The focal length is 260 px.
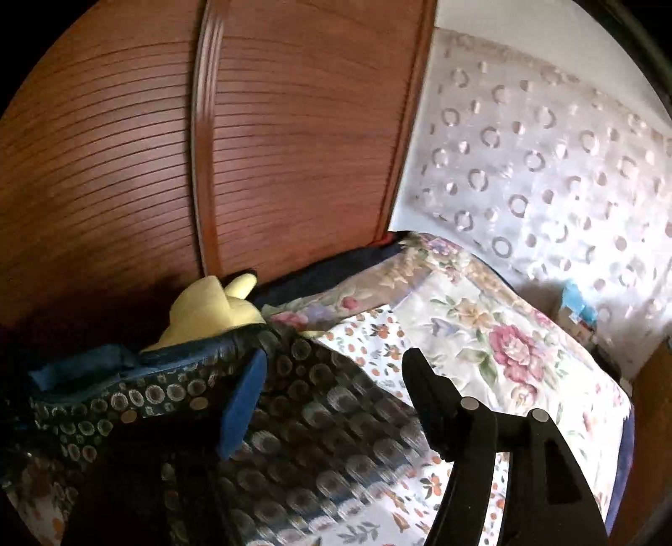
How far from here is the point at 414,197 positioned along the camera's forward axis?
171.3 cm

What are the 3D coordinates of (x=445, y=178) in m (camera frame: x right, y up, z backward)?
(0.718, 0.708, -1.486)

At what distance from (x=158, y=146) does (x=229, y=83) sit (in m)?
0.19

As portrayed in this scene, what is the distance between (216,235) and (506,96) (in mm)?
1631

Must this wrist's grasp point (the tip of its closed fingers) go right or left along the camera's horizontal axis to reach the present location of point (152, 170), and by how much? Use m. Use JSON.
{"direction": "left", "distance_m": 0.377}

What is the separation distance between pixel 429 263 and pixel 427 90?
1.26 m

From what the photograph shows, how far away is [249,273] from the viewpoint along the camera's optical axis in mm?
750

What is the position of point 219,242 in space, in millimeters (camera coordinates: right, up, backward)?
(-292, 114, -616)

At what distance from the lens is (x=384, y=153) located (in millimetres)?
830

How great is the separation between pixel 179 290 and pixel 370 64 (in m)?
0.84

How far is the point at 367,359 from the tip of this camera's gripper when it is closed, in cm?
50.6

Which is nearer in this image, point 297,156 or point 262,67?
point 262,67

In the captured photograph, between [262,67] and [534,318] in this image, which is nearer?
[262,67]

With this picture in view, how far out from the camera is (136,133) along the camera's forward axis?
33.1cm

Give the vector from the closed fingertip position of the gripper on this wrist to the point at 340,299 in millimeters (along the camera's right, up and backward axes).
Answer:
(15, 4, -586)

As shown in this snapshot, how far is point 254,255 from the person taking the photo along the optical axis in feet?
2.38

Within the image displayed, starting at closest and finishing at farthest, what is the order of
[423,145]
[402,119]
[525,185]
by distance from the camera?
[402,119] < [525,185] < [423,145]

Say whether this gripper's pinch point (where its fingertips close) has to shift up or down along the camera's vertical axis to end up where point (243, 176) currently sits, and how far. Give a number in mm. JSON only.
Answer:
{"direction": "up", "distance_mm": 299}

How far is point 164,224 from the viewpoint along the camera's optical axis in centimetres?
49.5

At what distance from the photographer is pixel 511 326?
0.81 meters

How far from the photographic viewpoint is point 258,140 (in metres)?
0.52

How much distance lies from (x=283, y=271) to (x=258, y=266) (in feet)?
0.35

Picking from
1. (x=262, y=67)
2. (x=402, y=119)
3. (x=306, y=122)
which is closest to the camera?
(x=262, y=67)

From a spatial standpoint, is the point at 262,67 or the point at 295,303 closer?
the point at 262,67

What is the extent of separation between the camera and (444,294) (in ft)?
2.80

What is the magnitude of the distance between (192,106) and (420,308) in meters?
0.80

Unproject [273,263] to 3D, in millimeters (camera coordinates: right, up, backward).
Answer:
(-190, 76, -800)
